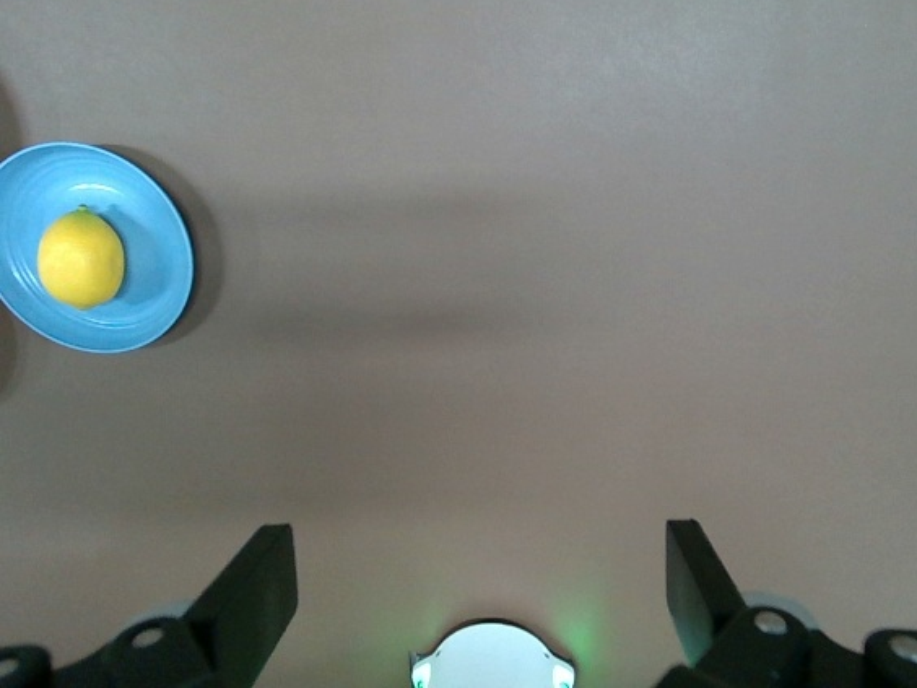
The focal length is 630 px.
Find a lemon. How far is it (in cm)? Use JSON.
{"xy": [82, 264], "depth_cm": 53.6}
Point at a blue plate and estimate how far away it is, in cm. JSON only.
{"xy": [49, 179], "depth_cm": 56.4}
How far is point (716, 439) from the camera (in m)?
0.639
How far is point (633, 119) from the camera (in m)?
0.553
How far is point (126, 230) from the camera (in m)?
0.579
